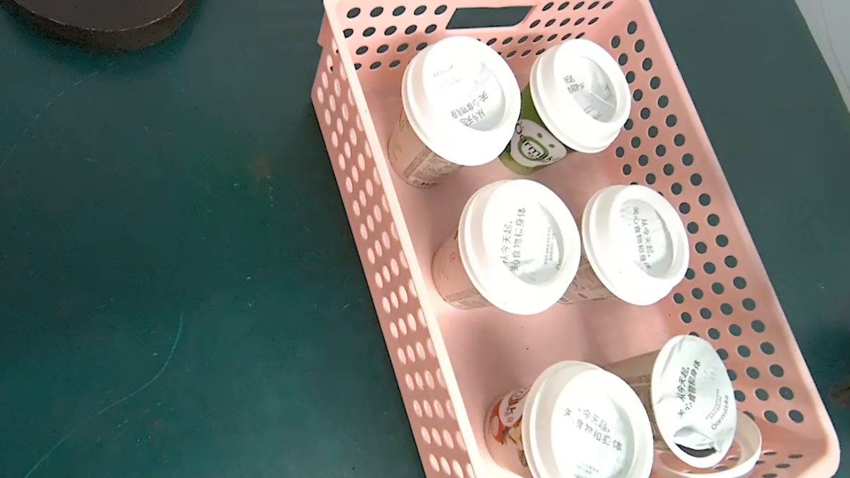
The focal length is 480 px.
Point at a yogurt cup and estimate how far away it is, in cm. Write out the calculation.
Location: (459, 88)
Endpoints: (402, 103), (514, 127)
Size in the image = sqrt((514 - 402)^2 + (127 - 103)^2) = 115 px
Real size: about 6.5 cm
Distance = focal length * real size / size in the image = 480 * 6.5 / 115 = 27.1 cm
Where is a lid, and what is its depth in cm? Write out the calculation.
Location: (577, 82)
Endpoints: (553, 46), (609, 143)
Size in the image = sqrt((609 - 553)^2 + (143 - 46)^2) = 112 px
Real size: about 6.7 cm
Distance = focal length * real size / size in the image = 480 * 6.7 / 112 = 28.7 cm
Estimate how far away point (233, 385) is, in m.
0.26
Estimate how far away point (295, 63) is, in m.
0.33
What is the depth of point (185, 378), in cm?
25.7
